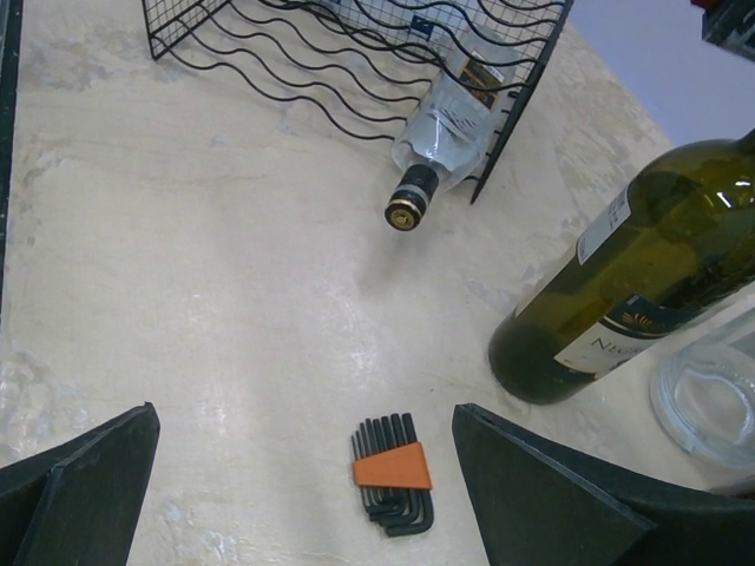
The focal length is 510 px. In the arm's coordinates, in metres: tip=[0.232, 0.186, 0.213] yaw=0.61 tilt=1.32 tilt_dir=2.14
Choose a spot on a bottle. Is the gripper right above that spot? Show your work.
Bottle: at (698, 226)
Going straight down, the gripper lands at: (260, 529)
Gap right in the image ≈ 0.184 m
Gap up in the image ≈ 0.099 m
Image right, in the arm's axes = (cos(yaw), sin(yaw)) = (cos(0.61), sin(0.61)) = (0.820, 0.573)
Image up, in the arm's axes = (-sin(yaw), cos(yaw)) = (-0.573, 0.820)
Move = gap right * image right + gap up * image up = 0.184 * (0.820, 0.573) + 0.099 * (-0.573, 0.820) = (0.094, 0.187) m
New position = tip + move = (0.232, 0.186) + (0.094, 0.187) = (0.326, 0.373) m
Distance to move = sqrt(0.094^2 + 0.187^2) = 0.209 m
Lined up (within 0.02 m)? 0.209 >= 0.02, so no
